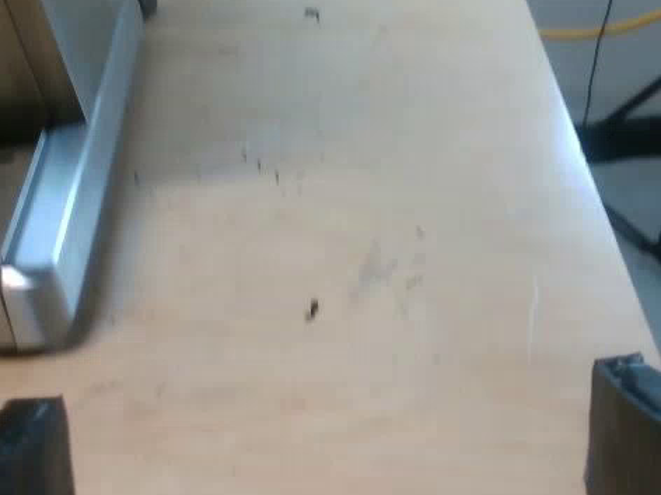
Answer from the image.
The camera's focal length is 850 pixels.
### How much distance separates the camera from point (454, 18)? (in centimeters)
63.3 cm

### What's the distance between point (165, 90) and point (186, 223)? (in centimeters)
14.0 cm

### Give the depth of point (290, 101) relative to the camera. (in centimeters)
57.8 cm

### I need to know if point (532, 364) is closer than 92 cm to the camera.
Yes

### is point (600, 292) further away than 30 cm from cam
Yes

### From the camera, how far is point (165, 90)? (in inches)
23.6 in

